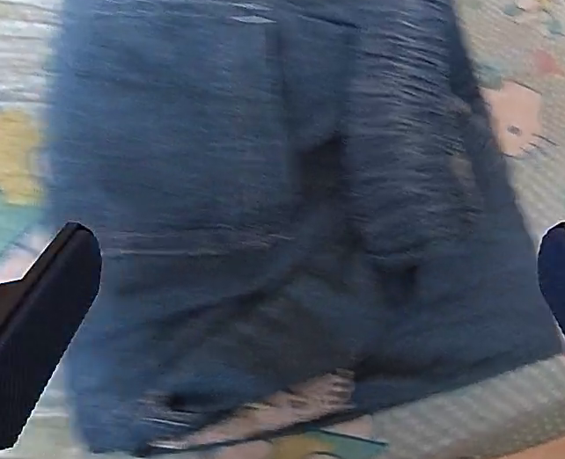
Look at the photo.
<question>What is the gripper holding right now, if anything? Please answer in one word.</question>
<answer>Nothing</answer>
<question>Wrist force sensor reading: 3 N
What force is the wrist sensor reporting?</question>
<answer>The wrist sensor is reporting a force of 3 N.</answer>
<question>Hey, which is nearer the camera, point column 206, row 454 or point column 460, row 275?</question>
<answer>Point column 206, row 454</answer>
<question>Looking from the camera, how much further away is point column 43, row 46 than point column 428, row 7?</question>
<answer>3.1 cm</answer>
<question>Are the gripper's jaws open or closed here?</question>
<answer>Wide open</answer>
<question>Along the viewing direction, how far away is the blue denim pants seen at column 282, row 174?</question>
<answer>17.7 cm</answer>
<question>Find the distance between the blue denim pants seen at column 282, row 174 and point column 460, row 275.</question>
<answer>8.6 cm</answer>
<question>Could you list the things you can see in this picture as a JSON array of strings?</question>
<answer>["blue denim garment", "mat with colourful cartoon patterns", "two dark gripper fingers"]</answer>
